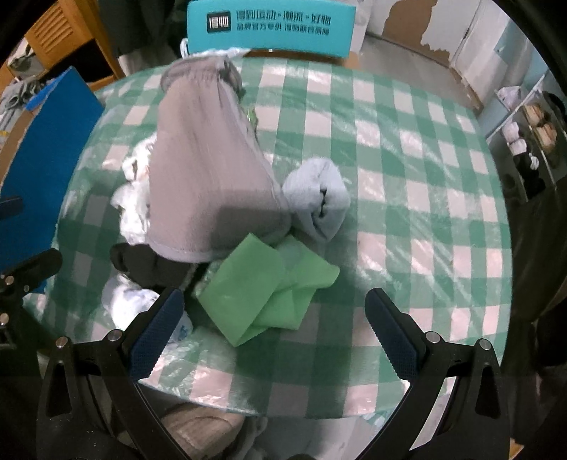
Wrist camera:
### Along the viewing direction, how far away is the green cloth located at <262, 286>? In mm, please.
144 millimetres

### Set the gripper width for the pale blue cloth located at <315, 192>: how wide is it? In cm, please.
4.6 centimetres

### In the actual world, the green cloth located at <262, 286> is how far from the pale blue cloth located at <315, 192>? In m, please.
0.078 metres

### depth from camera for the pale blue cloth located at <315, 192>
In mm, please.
158 millimetres

